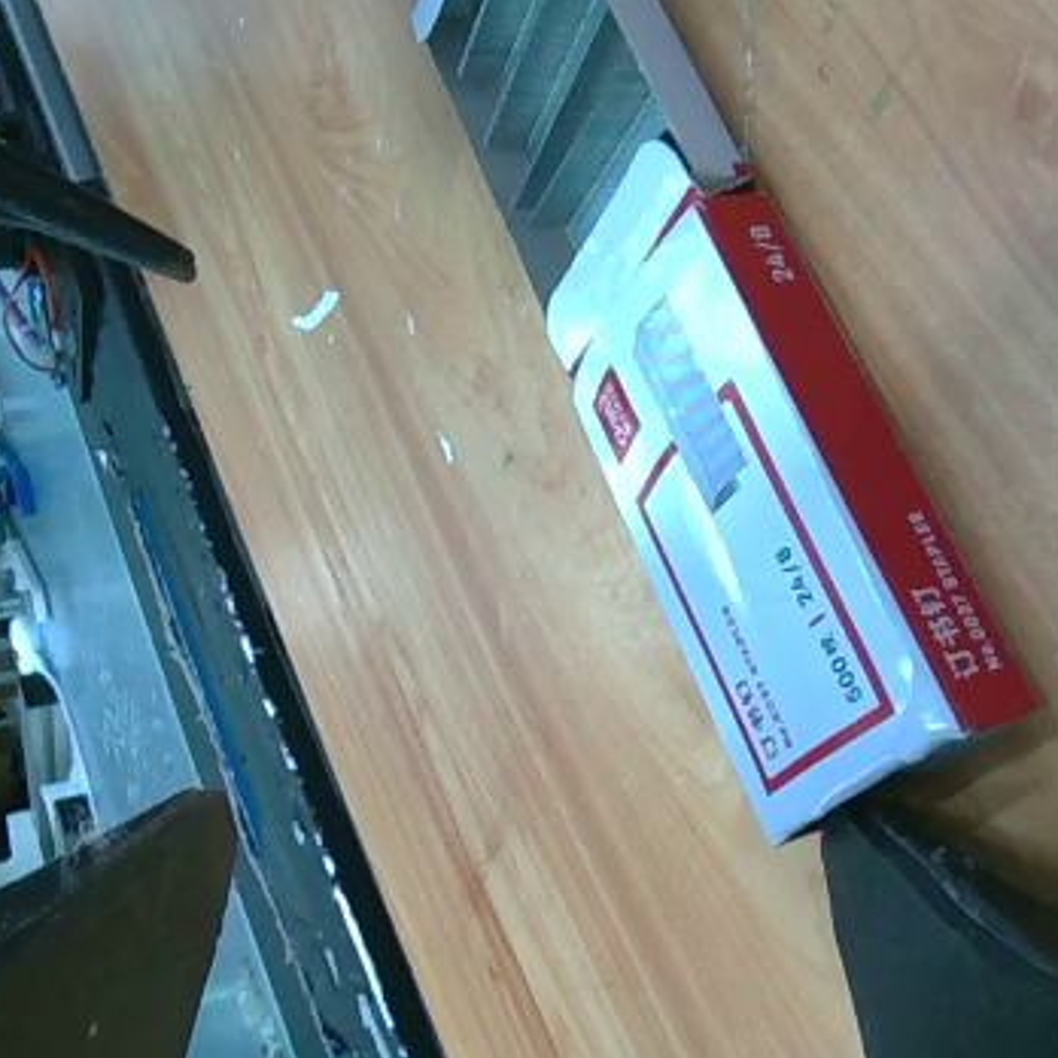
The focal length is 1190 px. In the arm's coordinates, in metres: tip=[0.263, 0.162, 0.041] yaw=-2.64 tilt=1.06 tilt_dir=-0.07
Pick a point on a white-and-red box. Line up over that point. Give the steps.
White-and-red box: at (843, 643)
Going straight down, the gripper lands at: (748, 754)
Error right in the image ≈ 0.028 m
Error up in the image ≈ 0.029 m
Image right, in the arm's axes = (cos(yaw), sin(yaw)) = (cos(-2.64), sin(-2.64)) = (-0.877, -0.481)
Image up, in the arm's axes = (-sin(yaw), cos(yaw)) = (0.481, -0.877)
Move = error right × image right + error up × image up = 0.028 × (-0.877, -0.481) + 0.029 × (0.481, -0.877) = (-0.011, -0.039) m
Target = tip + move = (0.263, 0.162) + (-0.011, -0.039) = (0.252, 0.123) m
Distance to move = √((-0.011)² + (-0.039)²) = 0.041 m
Lined up already (within 0.02 m)? 0.041 ≥ 0.02, so no
